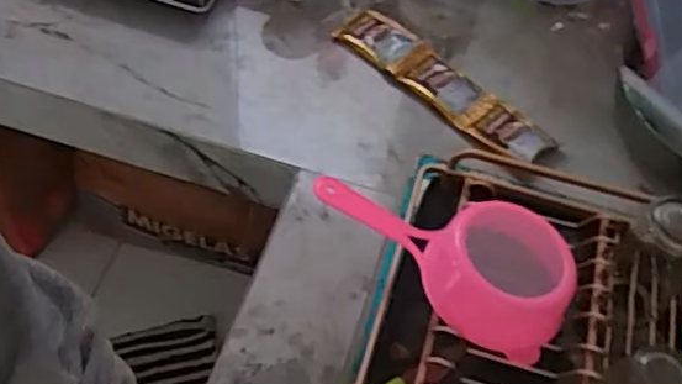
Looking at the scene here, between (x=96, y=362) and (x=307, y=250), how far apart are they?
412mm

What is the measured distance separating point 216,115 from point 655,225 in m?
0.474

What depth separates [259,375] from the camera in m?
0.707

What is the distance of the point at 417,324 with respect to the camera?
72.1 centimetres

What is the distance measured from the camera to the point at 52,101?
0.870 meters

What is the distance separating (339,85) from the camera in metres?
0.909

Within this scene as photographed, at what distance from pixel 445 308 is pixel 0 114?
596mm

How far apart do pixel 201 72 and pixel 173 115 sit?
0.071 metres

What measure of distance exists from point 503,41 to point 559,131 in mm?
130

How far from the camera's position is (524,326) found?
2.018ft

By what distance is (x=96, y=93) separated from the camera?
33.93 inches

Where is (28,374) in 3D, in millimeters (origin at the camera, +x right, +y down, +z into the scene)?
(-135, 78, 339)

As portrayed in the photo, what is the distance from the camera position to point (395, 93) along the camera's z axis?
896 millimetres

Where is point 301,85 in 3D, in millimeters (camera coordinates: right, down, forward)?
(-47, -127, 910)

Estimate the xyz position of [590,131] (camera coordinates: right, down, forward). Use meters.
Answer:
(0.286, -0.071, 0.886)

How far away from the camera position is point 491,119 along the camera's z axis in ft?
2.834

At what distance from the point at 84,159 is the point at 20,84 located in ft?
1.739

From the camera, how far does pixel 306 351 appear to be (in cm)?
72.0
